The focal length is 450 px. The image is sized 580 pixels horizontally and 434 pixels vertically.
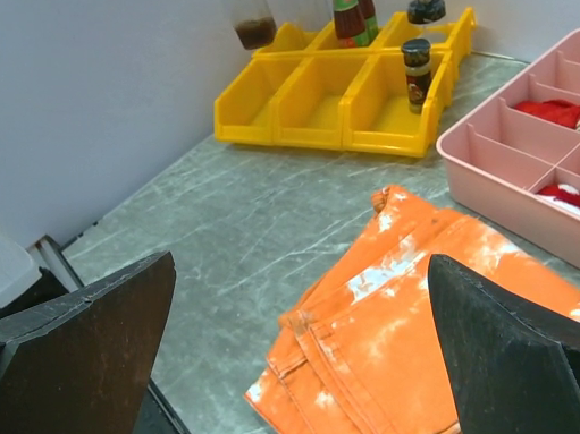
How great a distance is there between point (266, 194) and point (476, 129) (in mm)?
306

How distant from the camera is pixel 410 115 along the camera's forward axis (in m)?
0.686

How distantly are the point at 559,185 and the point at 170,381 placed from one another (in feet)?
1.534

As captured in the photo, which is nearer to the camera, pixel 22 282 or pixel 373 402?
pixel 373 402

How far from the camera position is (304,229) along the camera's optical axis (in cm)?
59.7

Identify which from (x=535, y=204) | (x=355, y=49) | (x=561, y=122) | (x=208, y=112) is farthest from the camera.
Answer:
(x=208, y=112)

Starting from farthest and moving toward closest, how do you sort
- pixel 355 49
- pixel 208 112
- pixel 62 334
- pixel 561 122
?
1. pixel 208 112
2. pixel 355 49
3. pixel 561 122
4. pixel 62 334

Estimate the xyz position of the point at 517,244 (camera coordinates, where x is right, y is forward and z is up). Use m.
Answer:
(0.248, 0.475, -0.030)

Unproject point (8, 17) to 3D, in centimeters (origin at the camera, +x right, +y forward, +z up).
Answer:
(-38.4, 62.0, 27.3)

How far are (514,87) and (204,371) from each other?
50.2cm

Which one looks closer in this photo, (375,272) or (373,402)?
(373,402)

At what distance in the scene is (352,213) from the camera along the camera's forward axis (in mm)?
589

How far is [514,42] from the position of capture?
702 mm

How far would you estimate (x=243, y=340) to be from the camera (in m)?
0.511

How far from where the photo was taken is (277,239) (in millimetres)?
600

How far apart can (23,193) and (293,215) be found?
43.8cm

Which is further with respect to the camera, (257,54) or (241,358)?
(257,54)

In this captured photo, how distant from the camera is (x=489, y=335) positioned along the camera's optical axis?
9.4 cm

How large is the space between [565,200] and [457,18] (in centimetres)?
47.1

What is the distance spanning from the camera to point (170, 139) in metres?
0.840

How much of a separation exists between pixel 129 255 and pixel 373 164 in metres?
0.384

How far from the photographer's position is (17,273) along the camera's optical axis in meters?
0.448

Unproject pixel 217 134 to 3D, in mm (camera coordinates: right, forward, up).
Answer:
(-123, 764, 141)
